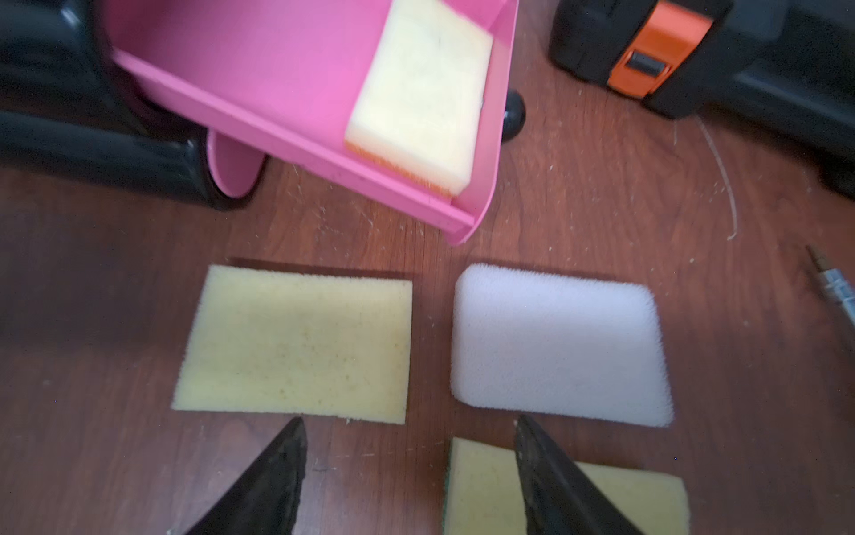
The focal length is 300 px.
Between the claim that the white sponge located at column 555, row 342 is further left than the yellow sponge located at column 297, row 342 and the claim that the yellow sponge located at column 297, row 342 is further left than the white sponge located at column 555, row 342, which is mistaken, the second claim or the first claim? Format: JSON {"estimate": "the first claim"}
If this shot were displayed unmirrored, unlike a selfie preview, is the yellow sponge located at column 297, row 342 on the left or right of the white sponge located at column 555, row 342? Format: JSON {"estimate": "left"}
